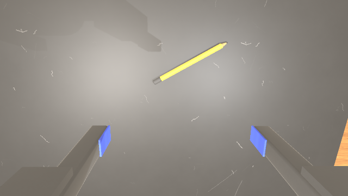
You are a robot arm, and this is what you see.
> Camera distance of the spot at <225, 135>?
~0.399 meters.
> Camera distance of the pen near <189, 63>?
~0.352 meters.
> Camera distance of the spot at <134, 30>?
~0.343 meters.
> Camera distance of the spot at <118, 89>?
~0.367 meters.
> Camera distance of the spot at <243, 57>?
~0.361 meters.
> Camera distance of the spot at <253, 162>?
~0.418 meters.
